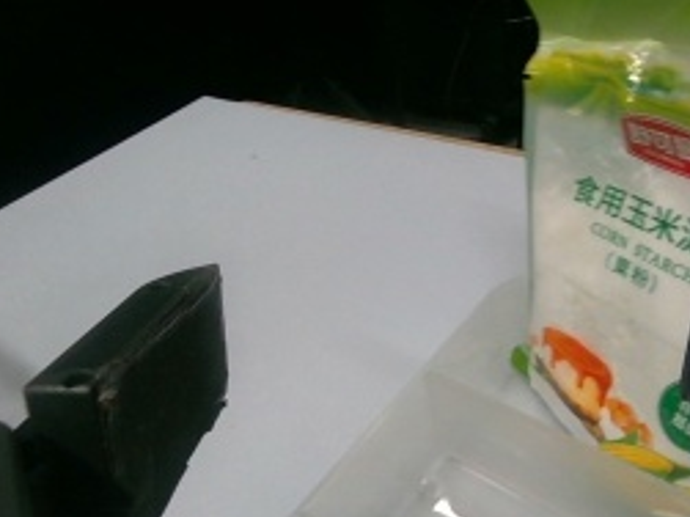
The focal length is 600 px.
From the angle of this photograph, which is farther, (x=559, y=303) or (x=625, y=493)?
(x=559, y=303)

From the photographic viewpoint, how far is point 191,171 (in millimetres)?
612

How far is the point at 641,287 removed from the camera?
20.7 cm

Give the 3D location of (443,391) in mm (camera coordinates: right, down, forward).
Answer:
(43, 57, 253)

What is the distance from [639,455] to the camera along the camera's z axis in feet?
0.70

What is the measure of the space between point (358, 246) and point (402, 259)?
41mm

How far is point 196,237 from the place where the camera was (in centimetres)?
50.7

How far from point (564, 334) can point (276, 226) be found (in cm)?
29.4

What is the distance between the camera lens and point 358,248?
0.44m

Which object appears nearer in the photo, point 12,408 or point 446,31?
point 12,408

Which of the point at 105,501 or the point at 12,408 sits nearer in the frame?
the point at 105,501

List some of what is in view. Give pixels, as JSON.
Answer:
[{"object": "clear plastic container", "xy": [474, 493]}]

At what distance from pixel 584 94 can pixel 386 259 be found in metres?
0.23

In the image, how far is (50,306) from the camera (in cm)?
47.6

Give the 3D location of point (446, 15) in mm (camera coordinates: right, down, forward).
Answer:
(276, -655, 1605)

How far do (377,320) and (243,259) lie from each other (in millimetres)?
137

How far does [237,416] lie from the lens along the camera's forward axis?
34.1 centimetres

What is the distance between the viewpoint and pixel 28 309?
1.576 ft
